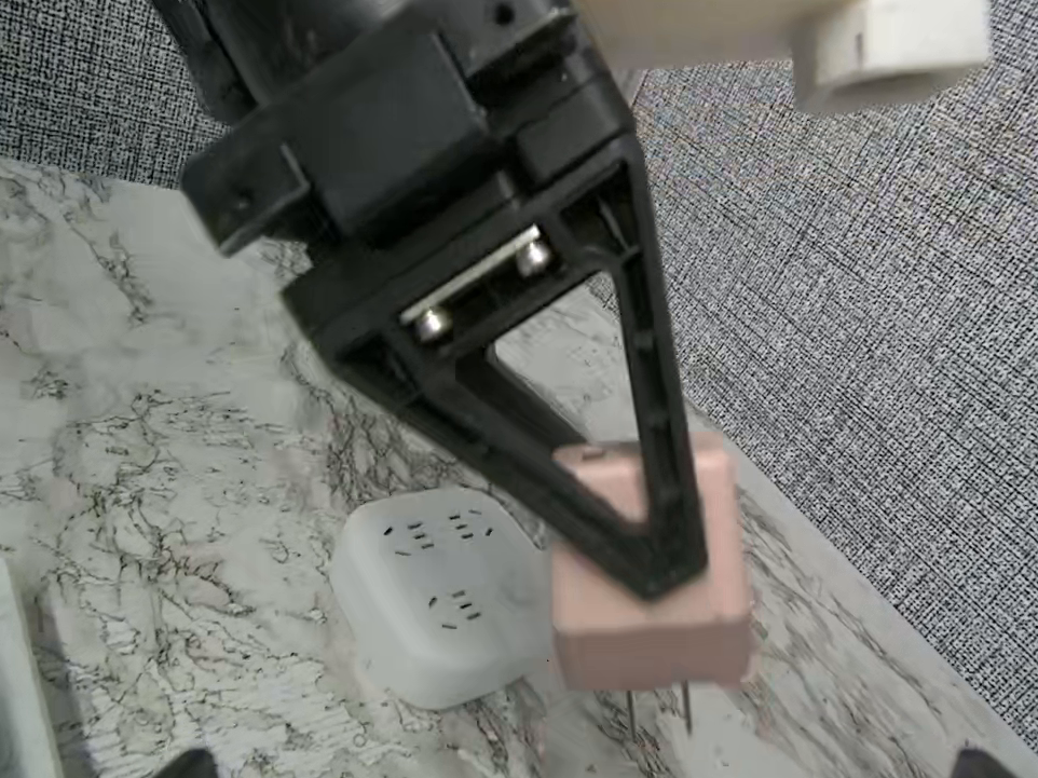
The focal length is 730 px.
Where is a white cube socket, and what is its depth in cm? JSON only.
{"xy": [436, 564], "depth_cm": 34.5}
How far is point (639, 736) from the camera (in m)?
0.360
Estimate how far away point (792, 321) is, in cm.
70.4
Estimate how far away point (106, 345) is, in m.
0.402
